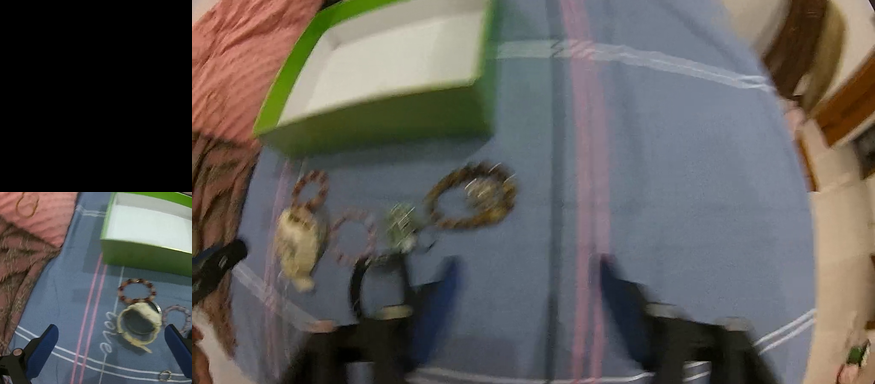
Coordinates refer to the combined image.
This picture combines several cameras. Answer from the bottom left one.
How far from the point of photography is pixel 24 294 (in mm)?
218

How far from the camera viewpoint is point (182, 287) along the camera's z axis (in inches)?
8.16

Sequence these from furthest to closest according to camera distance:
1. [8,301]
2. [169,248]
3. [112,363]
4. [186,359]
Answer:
1. [8,301]
2. [112,363]
3. [169,248]
4. [186,359]

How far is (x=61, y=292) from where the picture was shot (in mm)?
229

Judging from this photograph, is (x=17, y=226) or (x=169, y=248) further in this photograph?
(x=17, y=226)

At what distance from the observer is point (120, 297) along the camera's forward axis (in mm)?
215

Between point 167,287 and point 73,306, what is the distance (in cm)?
17.0

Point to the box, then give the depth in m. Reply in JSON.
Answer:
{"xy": [164, 259], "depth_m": 0.183}

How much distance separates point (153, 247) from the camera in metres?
0.165

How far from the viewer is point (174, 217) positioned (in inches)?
10.54

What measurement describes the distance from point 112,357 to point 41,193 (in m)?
0.323

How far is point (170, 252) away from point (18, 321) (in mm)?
291

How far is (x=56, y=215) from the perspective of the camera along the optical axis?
0.724ft

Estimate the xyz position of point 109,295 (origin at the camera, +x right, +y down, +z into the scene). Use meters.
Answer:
(0.022, 0.013, 0.219)

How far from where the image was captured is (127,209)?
287 mm

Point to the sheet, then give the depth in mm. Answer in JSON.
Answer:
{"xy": [68, 301], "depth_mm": 222}

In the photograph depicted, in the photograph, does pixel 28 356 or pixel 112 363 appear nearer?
pixel 28 356

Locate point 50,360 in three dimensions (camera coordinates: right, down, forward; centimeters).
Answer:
(-8.1, 12.3, 19.0)

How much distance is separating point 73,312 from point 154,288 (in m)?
0.147
